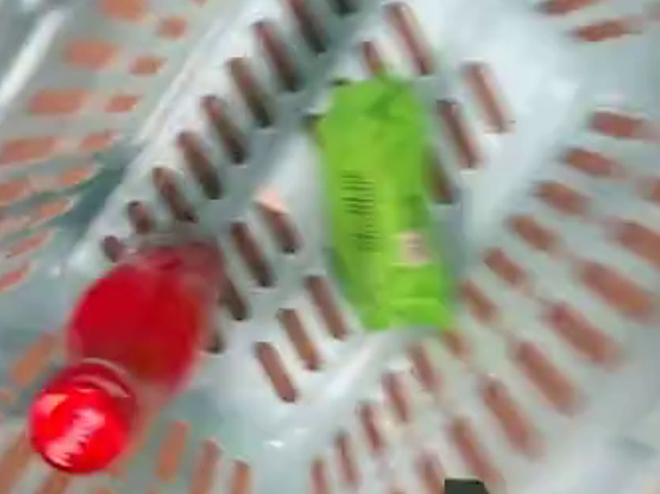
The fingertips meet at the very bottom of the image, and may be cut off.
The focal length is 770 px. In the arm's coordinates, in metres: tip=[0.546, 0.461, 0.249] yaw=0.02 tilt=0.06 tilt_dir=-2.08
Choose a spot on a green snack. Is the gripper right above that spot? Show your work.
Green snack: at (374, 135)
Spot straight below the gripper: (264, 249)
Error right in the picture ≈ 0.049 m
Error up in the picture ≈ 0.060 m
Picture right, in the arm's axes = (cos(yaw), sin(yaw)) = (cos(0.02), sin(0.02)) = (1.000, 0.020)
Picture up, in the arm's axes = (-sin(yaw), cos(yaw)) = (-0.020, 1.000)
Move = error right * picture right + error up * picture up = 0.049 * (1.000, 0.020) + 0.060 * (-0.020, 1.000) = (0.048, 0.061) m
New position = tip + move = (0.546, 0.461) + (0.048, 0.061) = (0.594, 0.522) m
Distance to move = sqrt(0.048^2 + 0.061^2) = 0.078 m
Lined up (within 0.02 m)? 0.078 >= 0.02, so no
